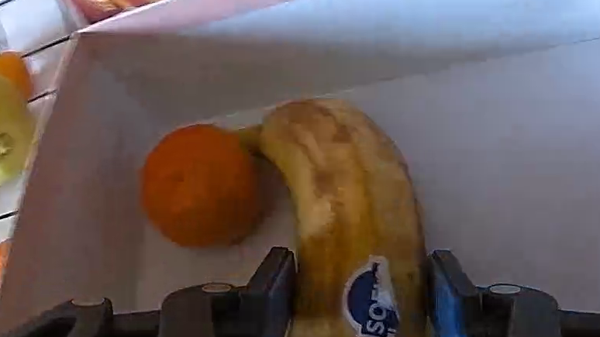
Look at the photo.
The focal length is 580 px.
Rotate the picture so its left edge becomes the top. Is the orange at <200, 184> now below or above the banana?
1: below
2: above
2

Would cropping away the left half of this picture keep the orange at <200, 184> in view?
1: yes
2: no
2

